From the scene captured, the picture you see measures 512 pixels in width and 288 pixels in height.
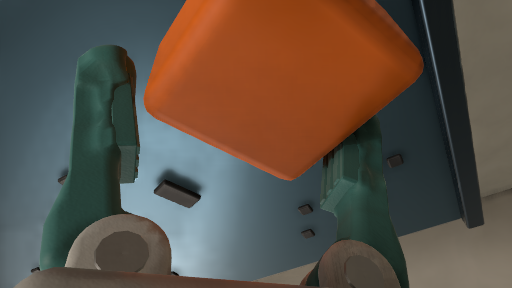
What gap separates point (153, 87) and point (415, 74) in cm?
6.8

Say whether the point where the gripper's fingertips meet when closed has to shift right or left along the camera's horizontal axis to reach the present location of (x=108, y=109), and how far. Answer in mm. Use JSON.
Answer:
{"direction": "left", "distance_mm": 32}

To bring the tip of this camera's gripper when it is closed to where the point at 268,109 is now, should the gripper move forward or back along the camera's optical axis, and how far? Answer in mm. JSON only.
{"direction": "back", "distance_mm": 30}

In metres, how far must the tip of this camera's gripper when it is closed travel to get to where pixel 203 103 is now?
0.034

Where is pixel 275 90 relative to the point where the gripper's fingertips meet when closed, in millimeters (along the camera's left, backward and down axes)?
(-11, 34, 2)

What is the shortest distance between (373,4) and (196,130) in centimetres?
5.8

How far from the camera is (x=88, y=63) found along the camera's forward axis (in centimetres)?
9.6

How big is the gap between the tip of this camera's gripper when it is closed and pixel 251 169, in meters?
0.303

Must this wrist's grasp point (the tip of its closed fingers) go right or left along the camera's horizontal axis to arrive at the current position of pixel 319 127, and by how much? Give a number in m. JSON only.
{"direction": "right", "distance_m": 0.025}

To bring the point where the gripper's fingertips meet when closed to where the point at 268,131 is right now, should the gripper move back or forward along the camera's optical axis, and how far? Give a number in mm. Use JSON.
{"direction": "back", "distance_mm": 24}

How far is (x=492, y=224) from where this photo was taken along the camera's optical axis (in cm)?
182.0

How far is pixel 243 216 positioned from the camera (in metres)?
0.489

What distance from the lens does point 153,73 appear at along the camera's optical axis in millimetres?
93

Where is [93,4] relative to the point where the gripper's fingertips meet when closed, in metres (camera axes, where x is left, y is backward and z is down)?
(0.125, -0.153, -0.097)

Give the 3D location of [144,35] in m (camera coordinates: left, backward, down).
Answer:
(0.097, -0.295, -0.094)

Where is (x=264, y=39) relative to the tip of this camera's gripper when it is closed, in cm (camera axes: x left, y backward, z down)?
(-0.8, 4.4, -0.8)

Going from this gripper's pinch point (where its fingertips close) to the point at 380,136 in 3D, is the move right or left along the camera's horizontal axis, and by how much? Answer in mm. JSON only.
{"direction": "right", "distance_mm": 48}

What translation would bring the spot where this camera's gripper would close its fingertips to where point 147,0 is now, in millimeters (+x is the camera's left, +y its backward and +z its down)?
(81, -153, -100)

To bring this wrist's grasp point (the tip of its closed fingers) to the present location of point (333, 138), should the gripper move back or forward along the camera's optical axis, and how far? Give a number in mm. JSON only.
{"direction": "back", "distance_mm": 21}

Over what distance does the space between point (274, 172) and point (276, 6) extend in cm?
5.4
